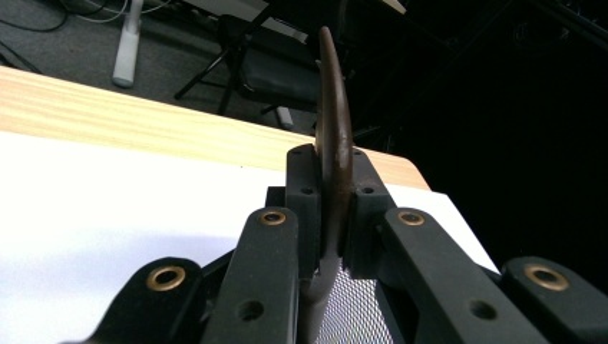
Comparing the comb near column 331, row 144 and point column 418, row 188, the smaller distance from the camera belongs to the comb near column 331, row 144.
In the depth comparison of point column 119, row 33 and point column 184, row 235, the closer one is point column 184, row 235.
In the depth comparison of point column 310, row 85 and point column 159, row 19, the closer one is point column 310, row 85.
